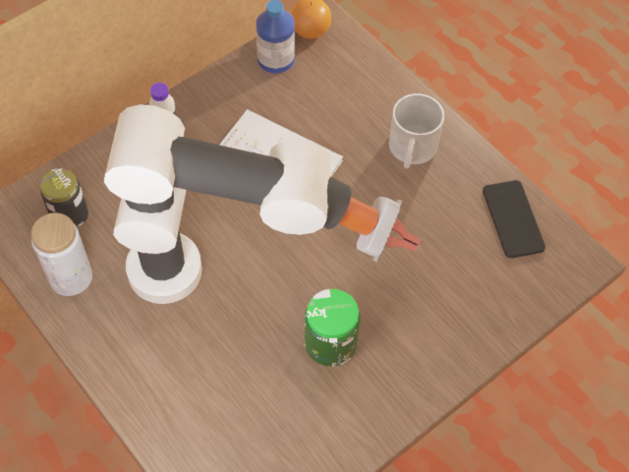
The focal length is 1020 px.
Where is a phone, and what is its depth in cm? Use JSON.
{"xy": [513, 219], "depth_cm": 175.2}
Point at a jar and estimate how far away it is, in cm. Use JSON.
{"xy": [61, 254], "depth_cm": 155.7}
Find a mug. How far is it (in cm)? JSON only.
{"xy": [418, 121], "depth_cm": 184.8}
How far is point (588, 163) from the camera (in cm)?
272.7
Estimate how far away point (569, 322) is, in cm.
248.9
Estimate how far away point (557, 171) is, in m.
2.713
